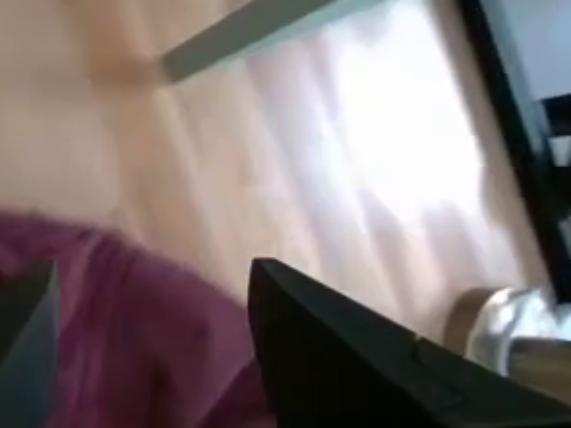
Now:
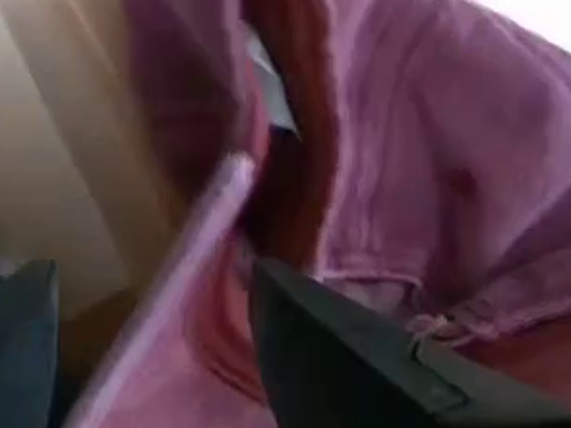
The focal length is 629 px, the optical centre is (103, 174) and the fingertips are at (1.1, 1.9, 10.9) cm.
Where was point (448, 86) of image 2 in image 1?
[139, 314]
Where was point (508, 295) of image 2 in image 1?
out of view
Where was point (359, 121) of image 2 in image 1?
[86, 333]
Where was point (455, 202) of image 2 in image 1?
[155, 393]
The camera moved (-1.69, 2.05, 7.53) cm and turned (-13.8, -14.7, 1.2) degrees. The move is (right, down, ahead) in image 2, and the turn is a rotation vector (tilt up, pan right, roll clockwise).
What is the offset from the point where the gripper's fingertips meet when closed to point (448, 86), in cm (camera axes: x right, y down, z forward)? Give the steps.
Match in image 1: (139, 314)
Lens distortion: small
Corrected for the turn = (139, 314) rotated by (13.8, 14.7, -1.2) degrees = (306, 160)
Shift in x = 306 - 448 = -142 px
Pixels from centre = 306 - 103 = 203 px
Depth = (focal length * move right - pixels from centre * move ahead) / shift = (629 * (-1.69) - 203 * 7.53) / (-142) = (-1063.01 - 1528.59) / (-142) = -2591.6 / (-142) = 18.3 cm
Right of the camera = (x - centre x) * depth / focal length = (448 - 103) * 18.3 / 629 = 10.0 cm
Down from the camera = (y - centre y) * depth / focal length = (86 - 174) * 18.3 / 629 = -2.6 cm
From the fingertips = (right, down, depth) - fingertips = (10.0, -2.6, 18.3) - (1.1, 1.9, 10.9) = (8.9, -4.5, 7.4) cm
If I closed now, would that point be between the fingertips? no
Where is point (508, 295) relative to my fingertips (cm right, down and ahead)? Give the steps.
Match in image 1: out of view, so can't triangulate
Estimated depth ≈ 17.7 cm
Right of the camera = (x - centre x) * depth / focal length = (508 - 103) * 17.7 / 629 = 11.4 cm
Down from the camera = (y - centre y) * depth / focal length = (295 - 174) * 17.7 / 629 = 3.4 cm
From the fingertips = (right, down, depth) - fingertips = (11.4, 3.4, 17.7) - (1.1, 1.9, 10.9) = (10.3, 1.5, 6.8) cm
If I closed now, would that point be between the fingertips? no
